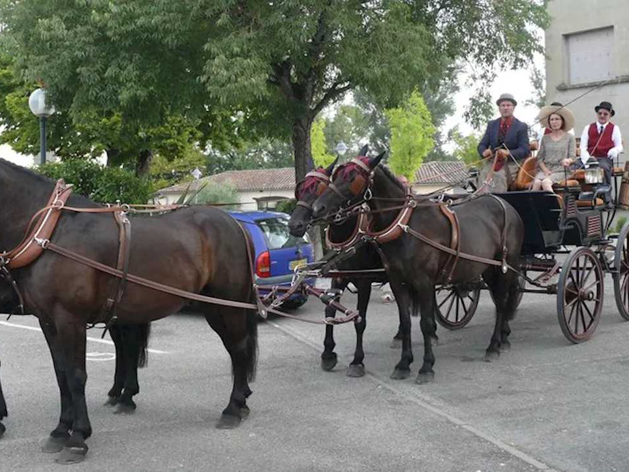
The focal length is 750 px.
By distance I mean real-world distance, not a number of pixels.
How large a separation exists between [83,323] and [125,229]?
2.46 ft

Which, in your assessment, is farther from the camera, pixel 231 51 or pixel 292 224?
pixel 231 51

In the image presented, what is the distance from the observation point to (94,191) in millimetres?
13538

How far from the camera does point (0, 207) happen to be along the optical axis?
5.26m

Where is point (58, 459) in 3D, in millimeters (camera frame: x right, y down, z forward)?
(-1774, 1547, 5127)

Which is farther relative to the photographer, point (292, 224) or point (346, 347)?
point (346, 347)

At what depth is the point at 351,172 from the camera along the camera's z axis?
714 centimetres

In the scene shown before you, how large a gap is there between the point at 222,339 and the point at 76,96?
851cm

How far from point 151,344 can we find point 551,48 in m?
19.2

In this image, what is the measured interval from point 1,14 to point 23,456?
12616 millimetres

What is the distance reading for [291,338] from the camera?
997 cm

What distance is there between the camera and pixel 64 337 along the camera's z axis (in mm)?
5244

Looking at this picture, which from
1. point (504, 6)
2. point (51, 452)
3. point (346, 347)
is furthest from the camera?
point (504, 6)

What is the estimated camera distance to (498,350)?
27.5 feet

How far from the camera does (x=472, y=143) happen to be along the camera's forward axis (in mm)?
45765

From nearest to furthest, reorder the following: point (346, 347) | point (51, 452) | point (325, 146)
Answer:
point (51, 452) → point (346, 347) → point (325, 146)

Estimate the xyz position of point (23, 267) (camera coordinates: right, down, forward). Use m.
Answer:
(-2.05, 0.23, 5.20)

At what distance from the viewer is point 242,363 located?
625 centimetres

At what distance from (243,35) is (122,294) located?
773cm

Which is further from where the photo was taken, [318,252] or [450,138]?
[450,138]

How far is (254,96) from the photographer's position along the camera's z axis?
40.8 feet

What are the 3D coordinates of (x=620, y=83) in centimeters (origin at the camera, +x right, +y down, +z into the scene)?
(897, -449, 2264)

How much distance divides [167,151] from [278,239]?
14.2 m
